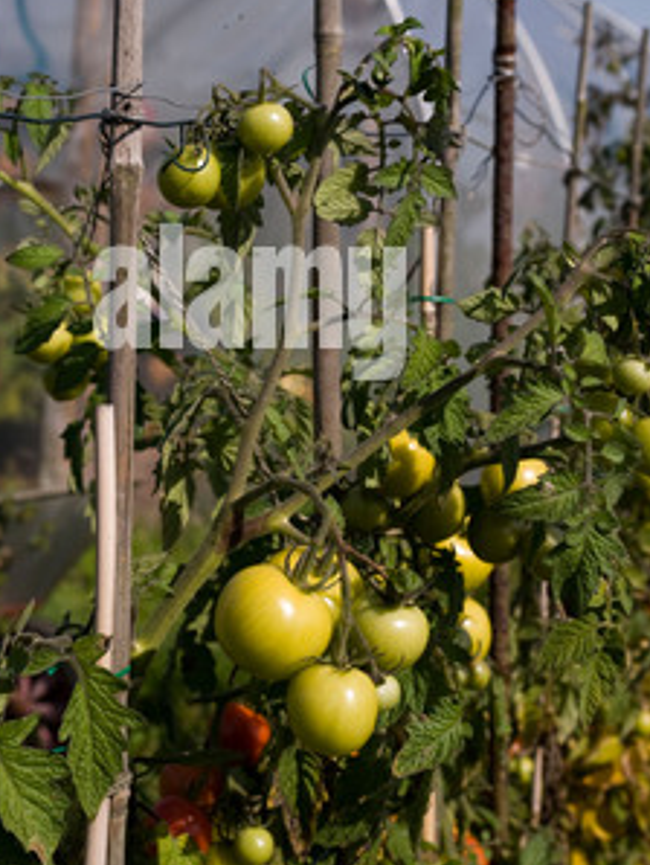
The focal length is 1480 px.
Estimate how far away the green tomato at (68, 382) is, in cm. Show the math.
Opposite edges: (45, 375), (83, 392)
True size: about 4.5 cm
Size in the image = sqrt((83 - 45)^2 + (392 - 375)^2) = 42 px
Distance = focal length * true size / size in the image = 1480 * 4.5 / 42 = 158.6 cm
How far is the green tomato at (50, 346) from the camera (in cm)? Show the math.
Opposite edges: (35, 362), (69, 329)
True size: about 5.2 cm
Size in the image = sqrt((69 - 35)^2 + (362 - 329)^2) = 47 px
Distance = focal length * true size / size in the image = 1480 * 5.2 / 47 = 163.7 cm
